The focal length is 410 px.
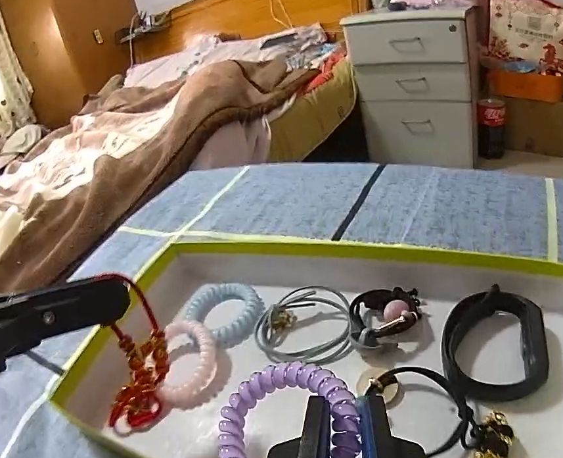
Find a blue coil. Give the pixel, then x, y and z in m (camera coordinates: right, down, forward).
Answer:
[223, 314], at (-0.039, 0.055, 0.263)

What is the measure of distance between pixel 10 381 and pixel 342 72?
127.2cm

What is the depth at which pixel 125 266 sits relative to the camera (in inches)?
14.11

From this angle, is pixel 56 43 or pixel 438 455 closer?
pixel 438 455

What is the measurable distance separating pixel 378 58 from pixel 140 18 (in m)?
1.569

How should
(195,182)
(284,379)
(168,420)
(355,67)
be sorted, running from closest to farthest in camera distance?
(284,379), (168,420), (195,182), (355,67)

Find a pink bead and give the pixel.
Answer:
(389,314)

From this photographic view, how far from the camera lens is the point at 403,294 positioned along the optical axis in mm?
214

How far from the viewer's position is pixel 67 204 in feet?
2.456

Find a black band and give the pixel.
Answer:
(499,347)

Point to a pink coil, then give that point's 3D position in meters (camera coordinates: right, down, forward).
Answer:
(194,366), at (-0.054, 0.080, 0.230)

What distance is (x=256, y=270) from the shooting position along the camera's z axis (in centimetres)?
27.4

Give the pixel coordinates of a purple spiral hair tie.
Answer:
(292, 419)

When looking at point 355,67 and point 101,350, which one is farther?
point 355,67

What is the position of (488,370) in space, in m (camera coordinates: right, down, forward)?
(0.101, 0.067, 0.170)

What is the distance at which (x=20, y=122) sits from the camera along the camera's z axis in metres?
2.261

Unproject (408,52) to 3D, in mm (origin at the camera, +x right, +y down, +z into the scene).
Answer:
(369, -565, 1141)

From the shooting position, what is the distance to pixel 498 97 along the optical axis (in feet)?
4.168

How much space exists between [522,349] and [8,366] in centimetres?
38.6

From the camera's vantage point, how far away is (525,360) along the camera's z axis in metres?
0.158

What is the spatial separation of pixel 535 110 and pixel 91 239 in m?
1.430

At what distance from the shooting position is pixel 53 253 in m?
0.593
